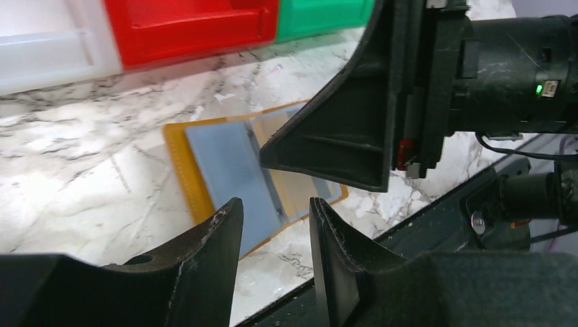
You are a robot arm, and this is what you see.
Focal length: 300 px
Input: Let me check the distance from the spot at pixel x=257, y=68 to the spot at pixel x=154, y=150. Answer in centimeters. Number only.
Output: 11.7
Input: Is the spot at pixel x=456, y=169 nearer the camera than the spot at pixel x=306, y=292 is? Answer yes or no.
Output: No
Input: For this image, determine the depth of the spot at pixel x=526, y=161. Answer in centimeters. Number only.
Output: 47.0
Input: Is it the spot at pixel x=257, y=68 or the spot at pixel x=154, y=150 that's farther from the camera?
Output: spot at pixel x=257, y=68
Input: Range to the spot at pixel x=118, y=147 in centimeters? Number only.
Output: 20.7
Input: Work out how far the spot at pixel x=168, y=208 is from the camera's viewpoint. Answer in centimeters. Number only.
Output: 21.6
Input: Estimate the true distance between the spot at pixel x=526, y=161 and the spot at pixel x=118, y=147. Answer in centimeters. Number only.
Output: 56.5
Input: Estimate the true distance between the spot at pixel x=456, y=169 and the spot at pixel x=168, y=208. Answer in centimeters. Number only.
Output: 35.8
